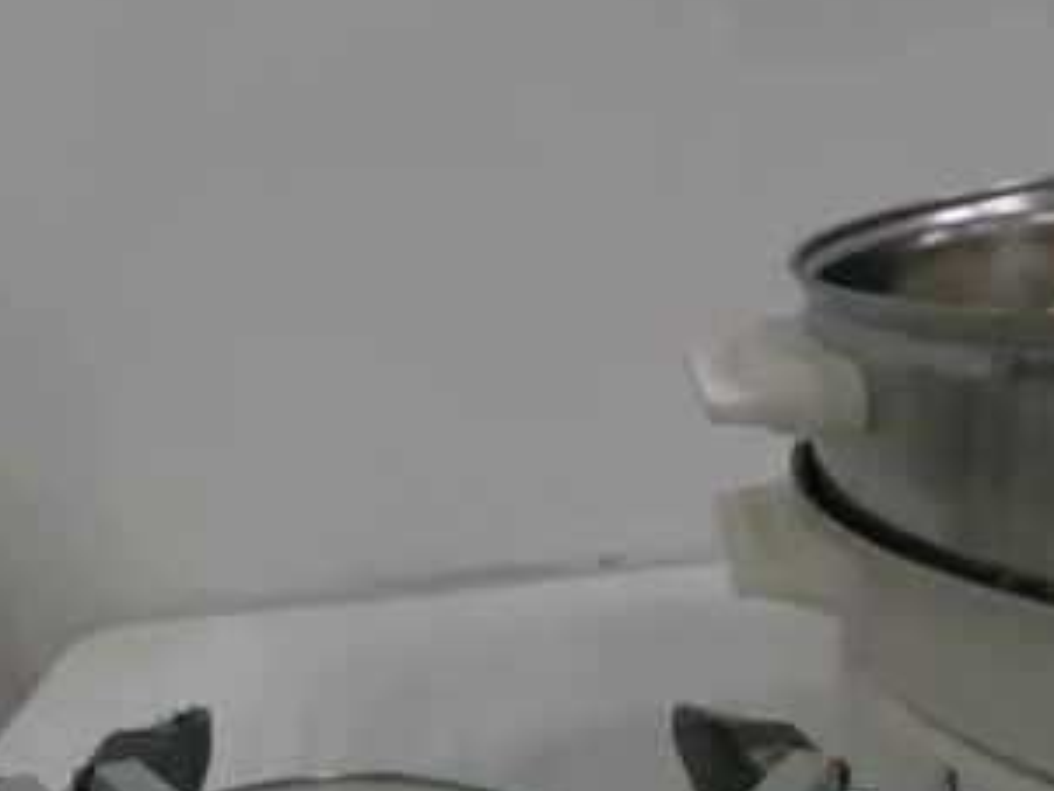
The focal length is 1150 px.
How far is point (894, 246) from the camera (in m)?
0.426
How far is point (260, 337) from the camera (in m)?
0.693
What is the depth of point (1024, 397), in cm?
27.0
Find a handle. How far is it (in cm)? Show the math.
Location: (775, 383)
Endpoints: (701, 388), (855, 371)
Apparent size = sqrt((855 - 701)^2 + (388 - 371)^2) = 155 px
Actual size: about 4.3 cm
Depth = focal length * actual size / apparent size = 1150 * 4.3 / 155 = 31.9 cm
